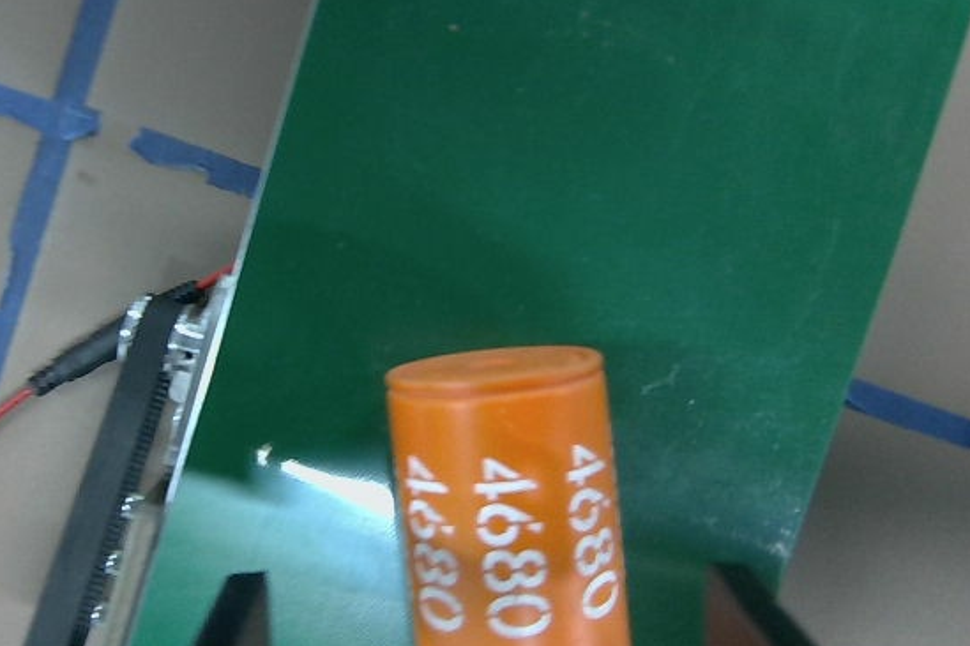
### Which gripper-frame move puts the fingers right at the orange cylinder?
0.2 inches right, 0.5 inches up, 0.3 inches back

